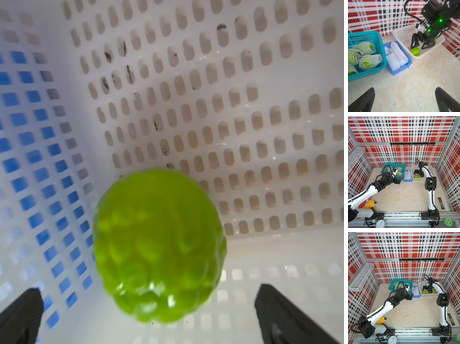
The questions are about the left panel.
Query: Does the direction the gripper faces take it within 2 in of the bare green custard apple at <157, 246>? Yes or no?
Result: yes
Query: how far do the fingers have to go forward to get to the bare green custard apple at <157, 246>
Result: 0.014 m
